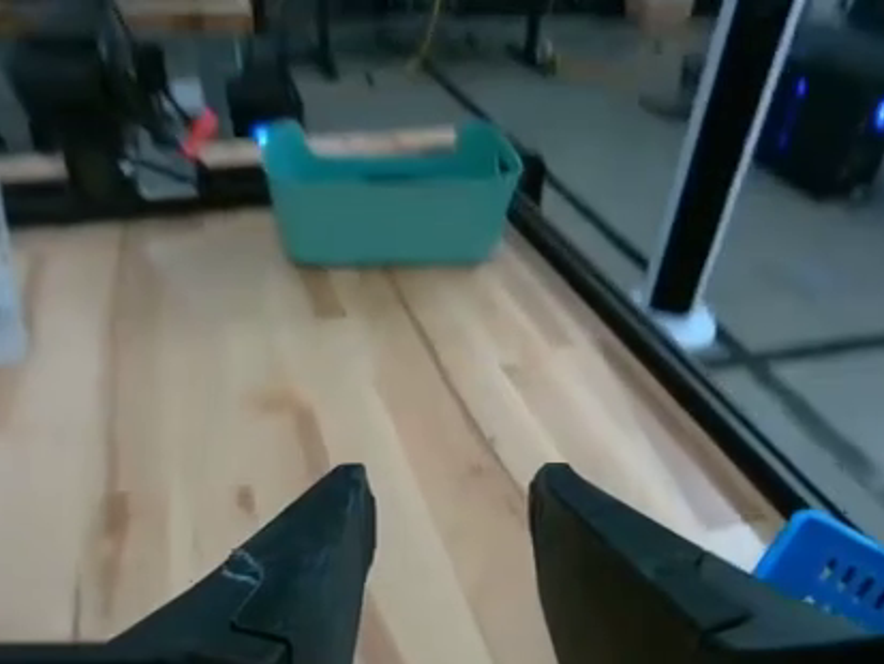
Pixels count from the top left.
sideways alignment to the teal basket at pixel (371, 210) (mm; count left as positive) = +30
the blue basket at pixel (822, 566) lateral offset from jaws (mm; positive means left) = -174
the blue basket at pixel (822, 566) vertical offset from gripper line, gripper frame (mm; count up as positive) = -125
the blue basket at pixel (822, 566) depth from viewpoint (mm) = 298
